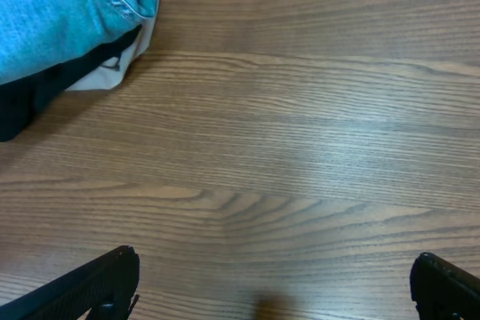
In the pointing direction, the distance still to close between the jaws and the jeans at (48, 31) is 7 in.
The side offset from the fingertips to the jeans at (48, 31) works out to 7 in left.
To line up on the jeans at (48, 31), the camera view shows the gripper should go up.
